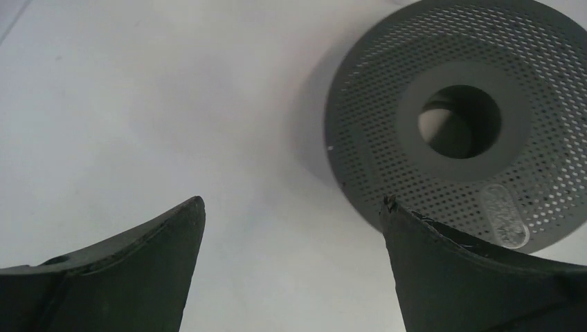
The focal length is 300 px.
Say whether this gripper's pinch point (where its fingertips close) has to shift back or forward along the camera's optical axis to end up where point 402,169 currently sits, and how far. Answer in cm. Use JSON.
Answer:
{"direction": "forward", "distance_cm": 6.9}

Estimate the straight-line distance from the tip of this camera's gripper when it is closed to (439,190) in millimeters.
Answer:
122

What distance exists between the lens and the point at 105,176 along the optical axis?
357 mm

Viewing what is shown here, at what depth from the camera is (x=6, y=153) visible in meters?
0.397

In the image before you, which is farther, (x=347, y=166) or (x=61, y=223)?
(x=61, y=223)

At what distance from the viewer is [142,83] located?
35.8 centimetres

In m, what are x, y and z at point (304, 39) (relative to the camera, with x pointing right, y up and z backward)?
(0.010, 0.137, -0.316)

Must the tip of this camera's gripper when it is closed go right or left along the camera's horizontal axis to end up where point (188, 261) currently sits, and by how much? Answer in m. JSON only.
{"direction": "left", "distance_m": 0.044}

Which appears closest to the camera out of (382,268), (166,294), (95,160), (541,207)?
(166,294)

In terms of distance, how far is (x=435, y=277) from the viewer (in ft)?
0.299

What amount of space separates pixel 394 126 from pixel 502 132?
72 millimetres

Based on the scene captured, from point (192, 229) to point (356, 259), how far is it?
19.4 cm

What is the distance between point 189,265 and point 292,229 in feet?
0.587

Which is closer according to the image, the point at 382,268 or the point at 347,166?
the point at 347,166

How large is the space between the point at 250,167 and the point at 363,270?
0.152m

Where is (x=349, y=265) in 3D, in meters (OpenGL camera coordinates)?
(0.052, -0.094, -0.283)

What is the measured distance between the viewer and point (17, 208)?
0.382 m

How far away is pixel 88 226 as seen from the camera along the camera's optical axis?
35.5 cm

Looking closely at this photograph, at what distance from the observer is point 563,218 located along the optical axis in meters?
0.193

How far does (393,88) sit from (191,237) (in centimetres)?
17.9

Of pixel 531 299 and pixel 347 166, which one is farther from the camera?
pixel 347 166

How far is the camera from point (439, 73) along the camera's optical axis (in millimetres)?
219

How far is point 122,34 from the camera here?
373mm

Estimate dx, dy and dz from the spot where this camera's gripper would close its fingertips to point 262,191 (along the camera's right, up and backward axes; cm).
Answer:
(-3.3, -0.8, -16.1)

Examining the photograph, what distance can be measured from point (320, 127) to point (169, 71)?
196 millimetres

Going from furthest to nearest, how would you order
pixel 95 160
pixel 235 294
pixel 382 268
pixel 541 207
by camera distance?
pixel 95 160
pixel 235 294
pixel 382 268
pixel 541 207

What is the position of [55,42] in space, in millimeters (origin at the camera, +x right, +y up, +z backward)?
(-323, 168, -397)
